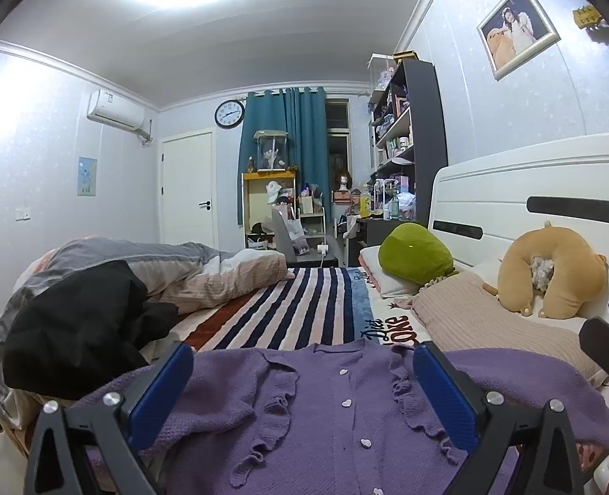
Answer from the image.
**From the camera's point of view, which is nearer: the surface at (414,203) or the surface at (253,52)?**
The surface at (414,203).

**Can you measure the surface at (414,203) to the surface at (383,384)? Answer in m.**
Around 1.50 meters.

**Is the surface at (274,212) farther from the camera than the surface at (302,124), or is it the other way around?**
The surface at (302,124).

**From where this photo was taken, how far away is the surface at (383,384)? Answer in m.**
Around 0.46 meters.

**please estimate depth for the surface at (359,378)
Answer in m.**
Around 0.48 meters.

